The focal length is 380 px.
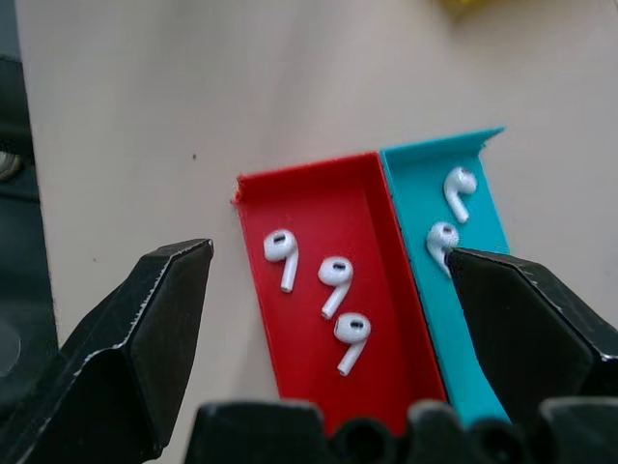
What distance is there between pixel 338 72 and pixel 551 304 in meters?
0.189

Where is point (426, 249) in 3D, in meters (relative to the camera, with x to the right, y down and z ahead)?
(0.064, 0.010, 0.201)

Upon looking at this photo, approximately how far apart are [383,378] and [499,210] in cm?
11.3

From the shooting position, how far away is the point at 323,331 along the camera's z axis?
191 mm

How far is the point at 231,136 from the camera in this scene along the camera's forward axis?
206 mm

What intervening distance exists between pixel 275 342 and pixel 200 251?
0.351ft

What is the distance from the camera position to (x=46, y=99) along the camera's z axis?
7.87 inches

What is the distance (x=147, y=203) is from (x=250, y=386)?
10.4 centimetres

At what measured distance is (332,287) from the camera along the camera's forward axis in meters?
0.195

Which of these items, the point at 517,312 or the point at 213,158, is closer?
the point at 517,312

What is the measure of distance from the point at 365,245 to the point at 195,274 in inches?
4.95

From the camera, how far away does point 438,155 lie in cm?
20.7

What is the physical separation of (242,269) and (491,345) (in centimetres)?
13.0

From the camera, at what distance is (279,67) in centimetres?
21.8

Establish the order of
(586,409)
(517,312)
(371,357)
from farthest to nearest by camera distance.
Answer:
(371,357) > (517,312) > (586,409)

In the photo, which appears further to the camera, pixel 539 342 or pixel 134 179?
pixel 134 179

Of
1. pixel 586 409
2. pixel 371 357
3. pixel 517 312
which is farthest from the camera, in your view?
pixel 371 357

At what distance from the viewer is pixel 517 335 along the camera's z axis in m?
0.074

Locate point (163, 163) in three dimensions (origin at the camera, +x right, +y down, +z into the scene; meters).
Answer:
(-0.073, -0.035, 0.198)

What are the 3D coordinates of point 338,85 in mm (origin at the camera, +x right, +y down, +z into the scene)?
(20, -84, 219)

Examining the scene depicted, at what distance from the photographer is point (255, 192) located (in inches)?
7.56

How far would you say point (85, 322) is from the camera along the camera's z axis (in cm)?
6.2

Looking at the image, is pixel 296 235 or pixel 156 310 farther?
pixel 296 235
